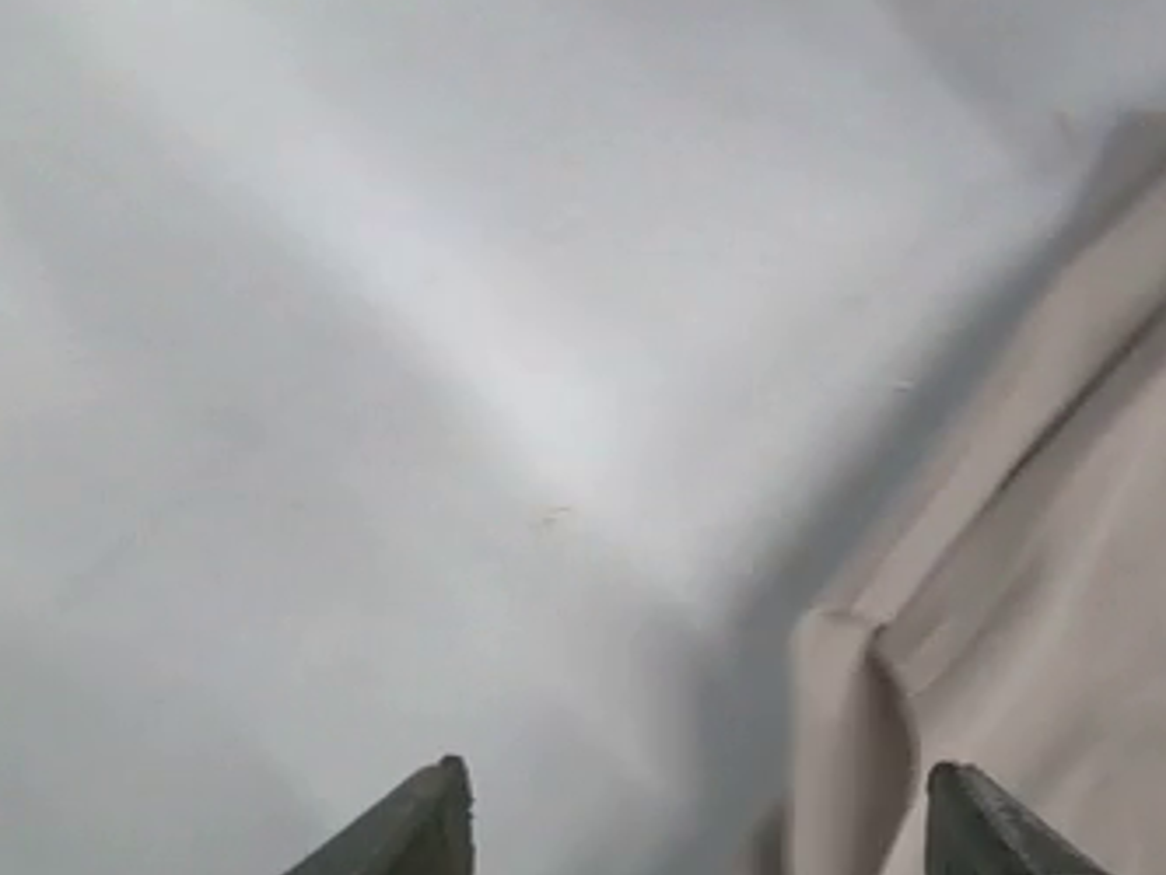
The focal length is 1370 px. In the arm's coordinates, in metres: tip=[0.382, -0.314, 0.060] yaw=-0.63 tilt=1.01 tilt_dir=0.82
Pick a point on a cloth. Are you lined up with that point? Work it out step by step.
Cloth: pixel (1122, 596)
Where the gripper would land, going straight down: (633, 804)
Error right in the picture ≈ 0.078 m
Error up in the picture ≈ 0.032 m
Picture right, in the arm's axes = (cos(yaw), sin(yaw)) = (cos(-0.63), sin(-0.63)) = (0.808, -0.589)
Picture up, in the arm's axes = (-sin(yaw), cos(yaw)) = (0.589, 0.808)
Move = error right × picture right + error up × picture up = 0.078 × (0.808, -0.589) + 0.032 × (0.589, 0.808) = (0.082, -0.020) m
New position = tip + move = (0.382, -0.314) + (0.082, -0.020) = (0.464, -0.334) m
Length of the move = √(0.082² + (-0.020)²) = 0.084 m
Lined up (within 0.02 m)? 0.084 ≥ 0.02, so no
